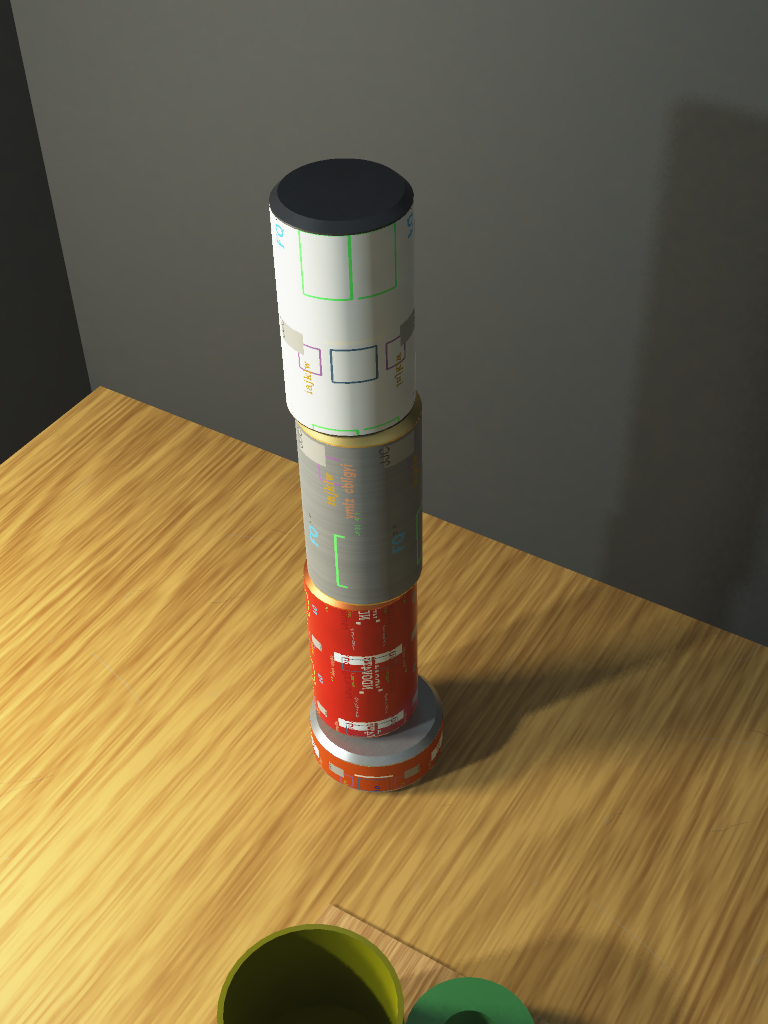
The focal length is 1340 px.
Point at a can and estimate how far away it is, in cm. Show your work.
Location: (346, 295)
Opposite edges: (340, 158), (345, 437)
Apparent size = sqrt((345 - 340)^2 + (437 - 158)^2) = 279 px
True size ≈ 13.3 cm
Distance from the camera = focal length * true size / apparent size = 1340 * 13.3 / 279 = 63.9 cm
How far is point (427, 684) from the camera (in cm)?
86.8
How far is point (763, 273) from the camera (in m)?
0.76
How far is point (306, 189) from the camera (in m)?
0.61
